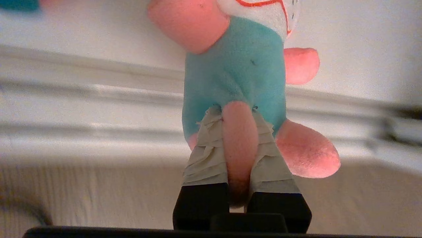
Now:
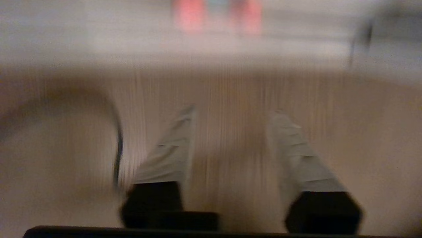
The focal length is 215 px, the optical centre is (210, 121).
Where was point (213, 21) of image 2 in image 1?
hidden
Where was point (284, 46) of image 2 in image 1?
hidden
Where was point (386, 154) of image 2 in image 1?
out of view
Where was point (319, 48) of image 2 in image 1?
[337, 142]
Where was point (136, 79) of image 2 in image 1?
[101, 172]
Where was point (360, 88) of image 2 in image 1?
[388, 185]
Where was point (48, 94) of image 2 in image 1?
out of view
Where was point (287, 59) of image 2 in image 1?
hidden
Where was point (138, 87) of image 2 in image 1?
[102, 182]
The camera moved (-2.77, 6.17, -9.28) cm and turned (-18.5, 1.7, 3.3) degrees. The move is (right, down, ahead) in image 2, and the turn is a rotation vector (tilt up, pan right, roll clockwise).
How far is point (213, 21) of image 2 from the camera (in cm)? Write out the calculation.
Match in image 1: hidden, so can't triangulate
Estimated depth ≈ 36.1 cm
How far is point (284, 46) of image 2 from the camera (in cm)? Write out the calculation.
Match in image 1: hidden, so can't triangulate
Estimated depth ≈ 43.9 cm
